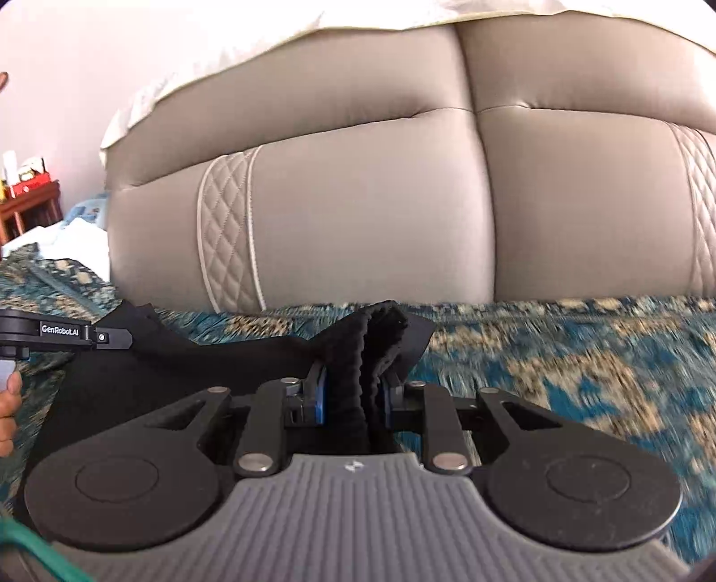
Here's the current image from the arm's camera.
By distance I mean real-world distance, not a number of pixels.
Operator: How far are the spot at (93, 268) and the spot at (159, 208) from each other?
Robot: 18.2 cm
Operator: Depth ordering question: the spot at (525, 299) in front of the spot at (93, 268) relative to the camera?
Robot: yes
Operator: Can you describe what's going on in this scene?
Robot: A gripper is holding up a piece of black fabric with a gathered edge above a bed. The bed has a patterned cover and a padded headboard, and another gripping tool with part of a hand shows at the left edge.
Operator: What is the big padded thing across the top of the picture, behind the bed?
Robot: A headboard
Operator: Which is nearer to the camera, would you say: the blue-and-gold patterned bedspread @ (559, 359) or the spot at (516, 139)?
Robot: the blue-and-gold patterned bedspread @ (559, 359)
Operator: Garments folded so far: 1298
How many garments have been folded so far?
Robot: So far, 1298 garments have been folded.
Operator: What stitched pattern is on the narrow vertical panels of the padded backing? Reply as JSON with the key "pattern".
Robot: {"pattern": "diamond quilting"}
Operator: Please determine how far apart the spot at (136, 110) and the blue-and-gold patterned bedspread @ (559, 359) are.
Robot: 74.2 cm
